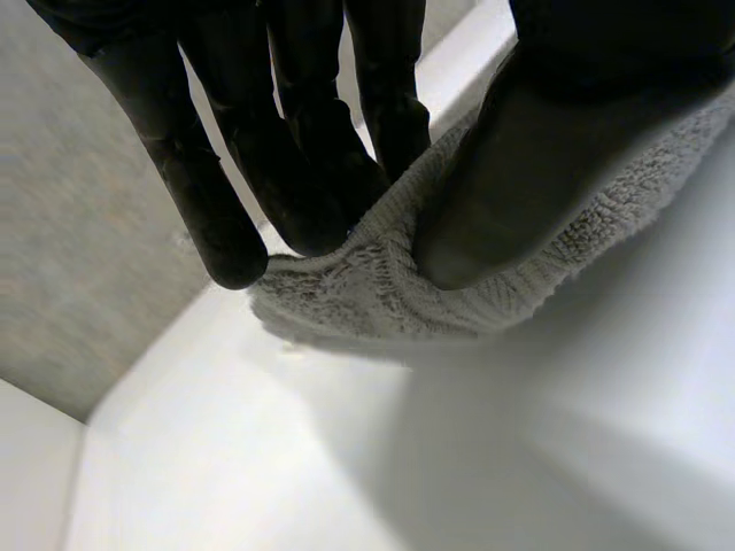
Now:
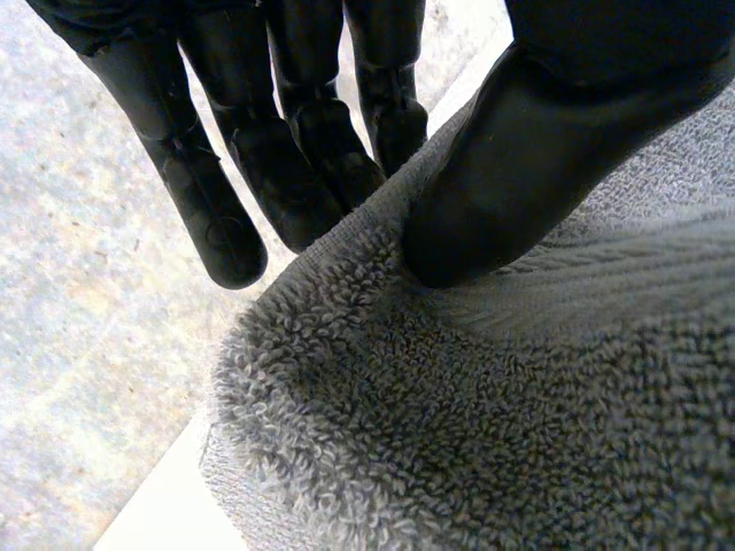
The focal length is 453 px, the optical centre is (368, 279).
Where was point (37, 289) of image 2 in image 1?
[86, 215]
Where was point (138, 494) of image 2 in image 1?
[145, 355]
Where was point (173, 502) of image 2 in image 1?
[170, 353]
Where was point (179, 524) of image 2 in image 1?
[174, 361]
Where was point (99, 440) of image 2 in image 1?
[121, 318]
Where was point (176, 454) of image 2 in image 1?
[171, 331]
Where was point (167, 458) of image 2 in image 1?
[165, 334]
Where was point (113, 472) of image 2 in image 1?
[129, 340]
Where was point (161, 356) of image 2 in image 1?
[164, 267]
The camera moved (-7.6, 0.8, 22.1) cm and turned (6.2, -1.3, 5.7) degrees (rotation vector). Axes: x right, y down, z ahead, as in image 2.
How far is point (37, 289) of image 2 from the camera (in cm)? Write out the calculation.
Match in image 1: (86, 215)
Lens distortion: small
With the camera's turn undone = (86, 215) rotated by (-6.2, 1.3, -5.7) degrees = (99, 292)
Shift in x = 99 - 37 = 62 px
Pixels from centre = 99 - 368 = -269 px
Depth = (focal length · move right - pixels from centre · move ahead) / shift = (453 · (-7.6) - (-269) · 22.1) / 62 = (-3442.8 - (-5944.9)) / 62 = 2502.1 / 62 = 40.4 cm
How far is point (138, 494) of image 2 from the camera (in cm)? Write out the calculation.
Match in image 1: (145, 355)
Lens distortion: small
With the camera's turn undone = (145, 355) rotated by (-6.2, 1.3, -5.7) degrees = (163, 427)
Shift in y = 427 - 494 = -67 px
Pixels from centre = 427 - 279 = 148 px
Depth = (focal length · move down - pixels from centre · move ahead) / shift = (453 · 0.8 - 148 · 22.1) / (-67) = (362.4 - 3270.8) / (-67) = -2908.4 / (-67) = 43.4 cm
